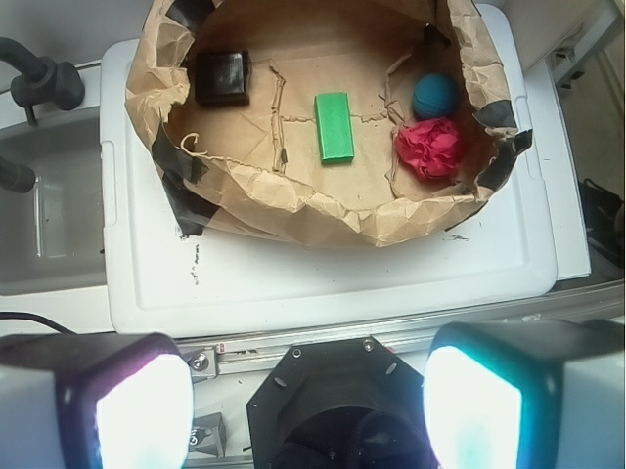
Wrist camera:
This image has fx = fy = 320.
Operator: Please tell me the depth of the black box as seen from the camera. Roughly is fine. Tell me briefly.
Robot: The black box has a depth from the camera of 0.29 m.
